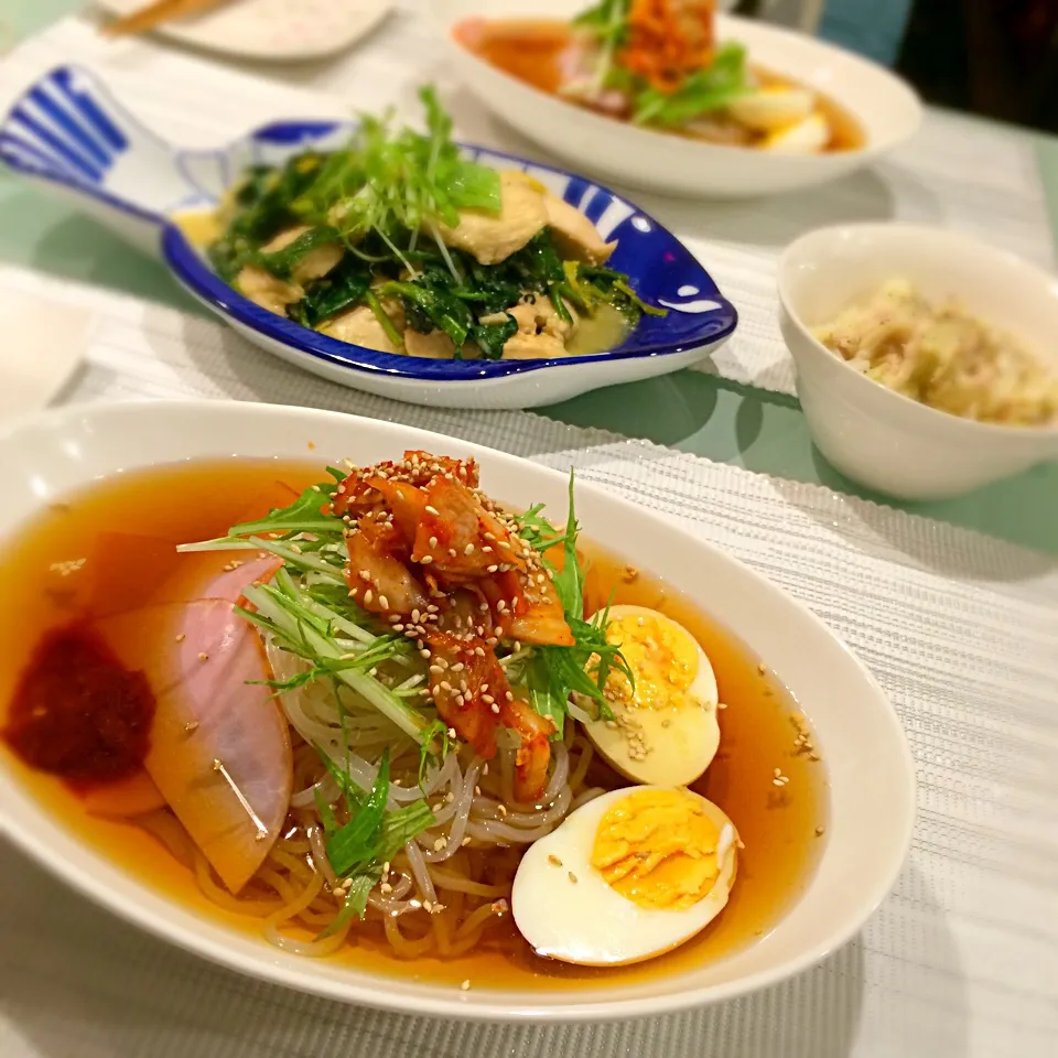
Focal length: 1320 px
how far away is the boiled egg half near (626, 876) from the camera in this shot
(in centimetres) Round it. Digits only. 31
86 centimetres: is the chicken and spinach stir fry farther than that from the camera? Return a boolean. False
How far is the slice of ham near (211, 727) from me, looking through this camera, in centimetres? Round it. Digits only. 33
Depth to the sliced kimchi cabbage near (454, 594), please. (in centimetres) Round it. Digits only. 32
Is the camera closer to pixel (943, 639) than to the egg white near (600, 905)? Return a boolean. False
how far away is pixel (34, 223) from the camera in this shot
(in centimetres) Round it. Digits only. 48
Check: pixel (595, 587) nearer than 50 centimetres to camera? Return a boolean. True
